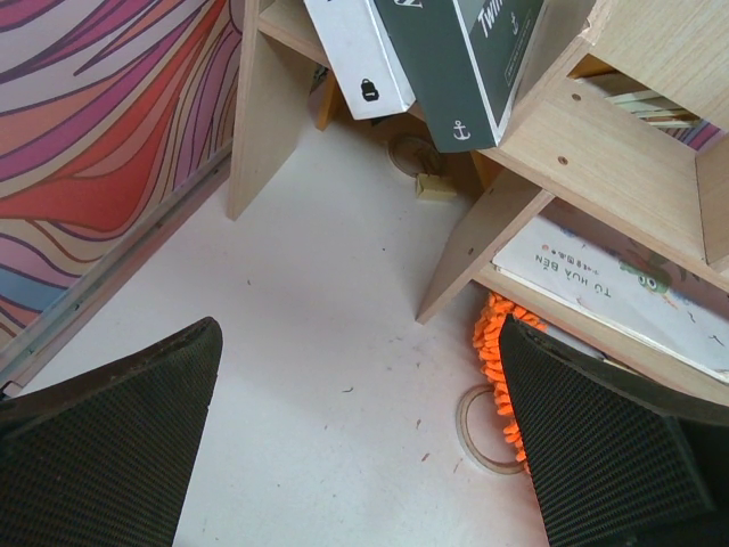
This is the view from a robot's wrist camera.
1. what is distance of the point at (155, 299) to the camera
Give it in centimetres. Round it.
44 cm
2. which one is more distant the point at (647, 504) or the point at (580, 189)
The point at (580, 189)
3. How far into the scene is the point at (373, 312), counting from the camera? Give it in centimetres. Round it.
51 cm
